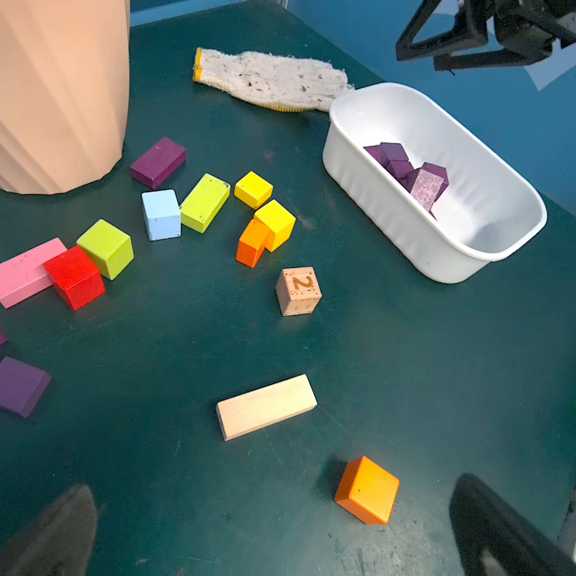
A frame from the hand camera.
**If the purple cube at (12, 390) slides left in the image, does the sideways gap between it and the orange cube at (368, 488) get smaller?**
No

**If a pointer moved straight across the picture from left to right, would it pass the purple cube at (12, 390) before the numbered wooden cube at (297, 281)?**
Yes

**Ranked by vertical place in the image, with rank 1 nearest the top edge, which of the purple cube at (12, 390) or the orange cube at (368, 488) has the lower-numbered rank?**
The purple cube

